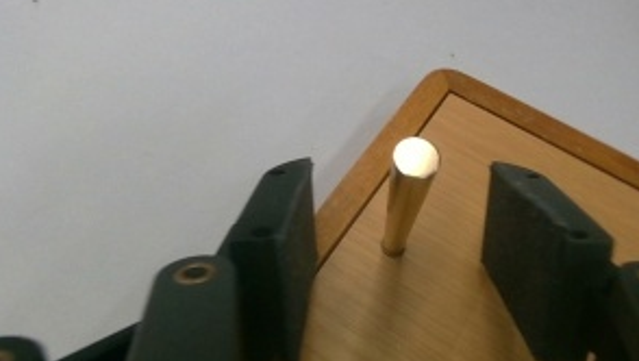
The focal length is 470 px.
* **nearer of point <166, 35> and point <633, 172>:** point <633, 172>
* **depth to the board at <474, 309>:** 9.7 cm
